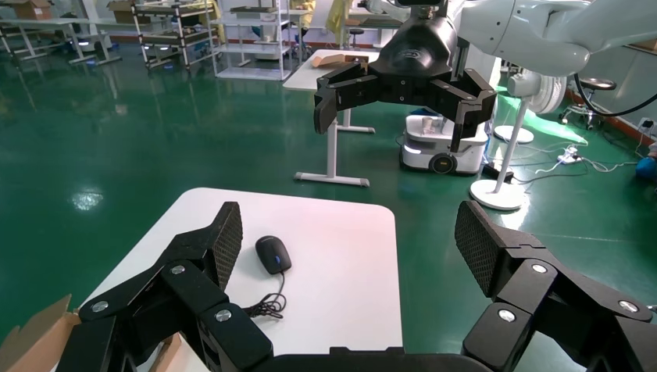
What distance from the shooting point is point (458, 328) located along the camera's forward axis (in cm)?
165.3

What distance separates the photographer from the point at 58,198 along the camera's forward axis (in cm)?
251.0

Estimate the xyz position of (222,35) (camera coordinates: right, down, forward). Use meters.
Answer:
(-1.727, -2.445, 5.532)

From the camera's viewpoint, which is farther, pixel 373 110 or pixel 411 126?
pixel 373 110

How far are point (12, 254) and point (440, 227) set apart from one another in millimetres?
2691

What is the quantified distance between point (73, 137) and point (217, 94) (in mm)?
1774

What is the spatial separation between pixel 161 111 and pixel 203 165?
1.506 meters

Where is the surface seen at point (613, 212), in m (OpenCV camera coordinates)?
(2.022, 0.186, 2.379)

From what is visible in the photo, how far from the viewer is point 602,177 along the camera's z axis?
279.1 centimetres

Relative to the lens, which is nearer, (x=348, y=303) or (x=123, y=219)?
(x=348, y=303)

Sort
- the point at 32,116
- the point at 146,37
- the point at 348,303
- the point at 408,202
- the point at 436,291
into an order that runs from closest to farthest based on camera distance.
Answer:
1. the point at 348,303
2. the point at 436,291
3. the point at 408,202
4. the point at 32,116
5. the point at 146,37

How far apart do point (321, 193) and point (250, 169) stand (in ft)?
2.354

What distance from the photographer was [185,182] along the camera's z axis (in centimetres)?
276.1

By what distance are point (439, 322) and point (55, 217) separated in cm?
256.3

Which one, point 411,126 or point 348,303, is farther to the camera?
point 411,126

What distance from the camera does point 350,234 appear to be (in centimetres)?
85.5

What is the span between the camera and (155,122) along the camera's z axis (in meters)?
3.748

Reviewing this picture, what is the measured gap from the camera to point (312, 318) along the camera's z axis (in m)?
0.636

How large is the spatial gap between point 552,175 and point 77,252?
3496 millimetres

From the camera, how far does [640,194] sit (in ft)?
8.478

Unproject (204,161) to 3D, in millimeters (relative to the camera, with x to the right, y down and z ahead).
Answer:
(-1121, -221, 3070)

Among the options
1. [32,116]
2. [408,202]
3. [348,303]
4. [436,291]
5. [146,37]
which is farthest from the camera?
[146,37]

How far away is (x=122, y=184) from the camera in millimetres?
2699
